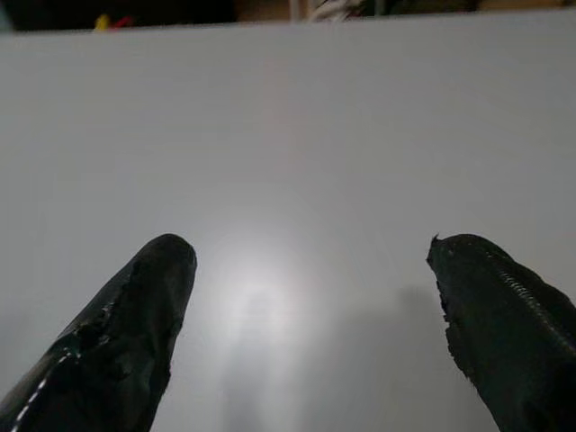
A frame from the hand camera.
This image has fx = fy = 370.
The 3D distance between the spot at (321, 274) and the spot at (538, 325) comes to 12.0 centimeters.
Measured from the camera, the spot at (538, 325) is 6.2 centimeters away.
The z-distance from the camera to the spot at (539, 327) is 6.2 centimeters.
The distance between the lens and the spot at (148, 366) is 7.0 centimeters.
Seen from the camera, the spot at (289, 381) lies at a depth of 14.1 centimeters.
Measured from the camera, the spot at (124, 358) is 6.4 centimeters away.
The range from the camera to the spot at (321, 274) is 17.8 centimeters.
